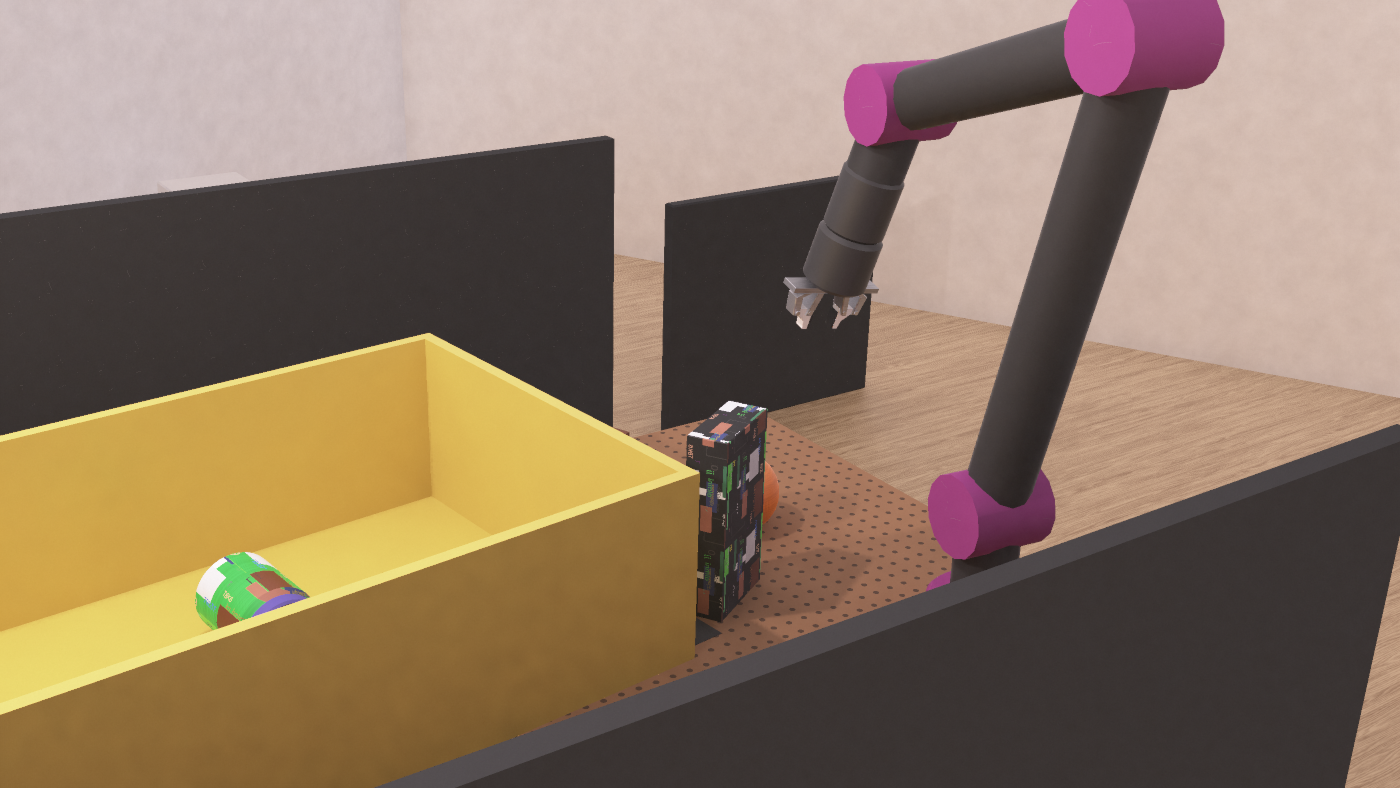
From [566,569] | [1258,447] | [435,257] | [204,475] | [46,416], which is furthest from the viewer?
[1258,447]

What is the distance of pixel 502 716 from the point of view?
118.6 centimetres

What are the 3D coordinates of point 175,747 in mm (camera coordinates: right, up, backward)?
(-333, -225, -1004)

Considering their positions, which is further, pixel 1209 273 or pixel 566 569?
pixel 1209 273

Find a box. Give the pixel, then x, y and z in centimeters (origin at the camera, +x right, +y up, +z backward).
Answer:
[728,505], at (2.4, -9.4, -132.8)

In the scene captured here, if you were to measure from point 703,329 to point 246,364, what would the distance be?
6.745 ft

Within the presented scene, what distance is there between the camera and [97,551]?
1352 mm

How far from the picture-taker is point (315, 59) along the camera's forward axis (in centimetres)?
493.2

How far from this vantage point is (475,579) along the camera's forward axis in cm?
112.7

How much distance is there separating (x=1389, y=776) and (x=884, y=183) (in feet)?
5.714

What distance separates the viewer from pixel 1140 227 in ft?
14.287

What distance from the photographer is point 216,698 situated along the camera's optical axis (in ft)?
3.324

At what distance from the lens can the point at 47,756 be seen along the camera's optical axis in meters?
0.946

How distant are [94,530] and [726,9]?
3645mm

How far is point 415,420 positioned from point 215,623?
325mm

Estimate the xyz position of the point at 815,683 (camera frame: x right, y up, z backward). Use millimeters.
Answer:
(62, -155, -843)

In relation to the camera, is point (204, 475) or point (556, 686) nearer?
point (556, 686)

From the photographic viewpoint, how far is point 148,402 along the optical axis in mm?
1349
